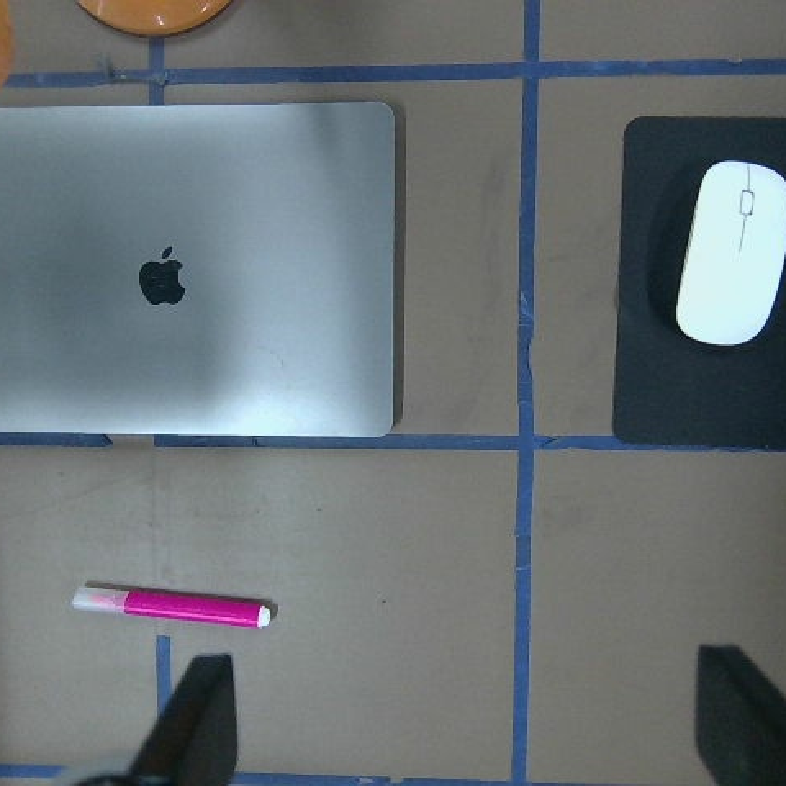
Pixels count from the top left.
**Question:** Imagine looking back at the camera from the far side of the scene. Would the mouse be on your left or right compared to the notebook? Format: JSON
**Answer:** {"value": "left"}

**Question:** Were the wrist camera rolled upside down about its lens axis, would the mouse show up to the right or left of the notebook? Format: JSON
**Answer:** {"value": "left"}

